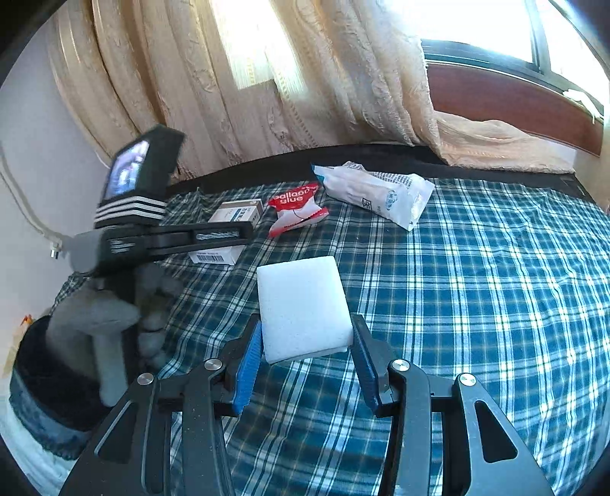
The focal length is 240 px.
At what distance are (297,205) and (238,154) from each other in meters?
0.268

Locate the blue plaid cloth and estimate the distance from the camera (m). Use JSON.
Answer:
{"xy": [477, 286], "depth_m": 0.159}

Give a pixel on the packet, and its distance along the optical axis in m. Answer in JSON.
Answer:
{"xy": [296, 210], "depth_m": 0.251}

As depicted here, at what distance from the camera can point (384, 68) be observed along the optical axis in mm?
204

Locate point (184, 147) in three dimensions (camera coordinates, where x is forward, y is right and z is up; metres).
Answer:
(0.430, -0.269, 0.246)

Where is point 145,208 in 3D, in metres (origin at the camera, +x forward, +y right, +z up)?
(0.125, -0.104, 0.033)

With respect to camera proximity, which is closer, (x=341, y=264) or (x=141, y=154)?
(x=141, y=154)

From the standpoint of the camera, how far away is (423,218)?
0.231 meters

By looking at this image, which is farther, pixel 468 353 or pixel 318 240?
pixel 318 240

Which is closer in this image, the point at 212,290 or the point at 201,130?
the point at 212,290

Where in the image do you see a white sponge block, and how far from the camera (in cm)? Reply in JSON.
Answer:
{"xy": [303, 309], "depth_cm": 11.4}

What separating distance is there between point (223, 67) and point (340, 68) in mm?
223

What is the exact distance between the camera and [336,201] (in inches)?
11.21

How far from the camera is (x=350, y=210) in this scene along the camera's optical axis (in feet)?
0.878

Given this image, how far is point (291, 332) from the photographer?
0.360 feet

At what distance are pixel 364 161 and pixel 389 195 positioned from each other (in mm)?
156

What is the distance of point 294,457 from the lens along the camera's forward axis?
0.108m

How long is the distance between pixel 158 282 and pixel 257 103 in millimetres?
371

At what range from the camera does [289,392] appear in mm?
143

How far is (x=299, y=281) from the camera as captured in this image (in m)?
0.122
